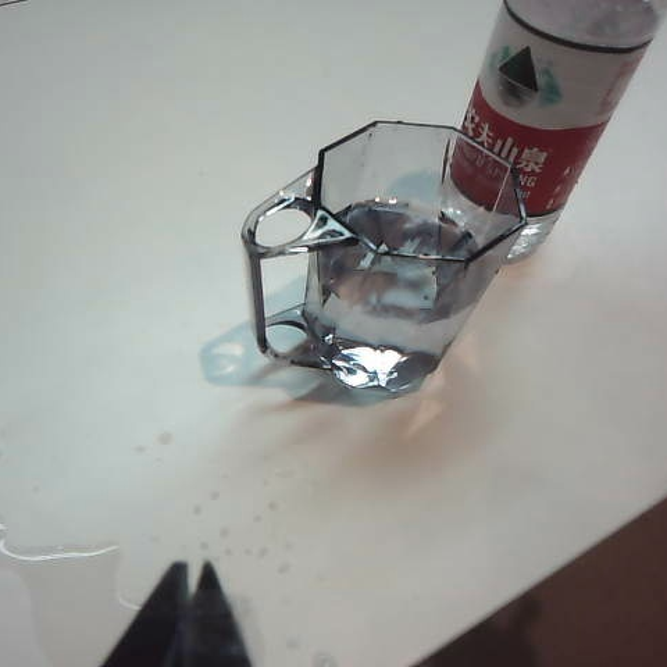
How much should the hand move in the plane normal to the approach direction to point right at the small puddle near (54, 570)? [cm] left: 7.1 centimeters, then down: 12.5 centimeters
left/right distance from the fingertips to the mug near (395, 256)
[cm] right: 5.8 centimeters
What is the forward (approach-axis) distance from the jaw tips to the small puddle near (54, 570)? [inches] approx. 4.3 inches
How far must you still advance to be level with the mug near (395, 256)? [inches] approx. 5.8 inches
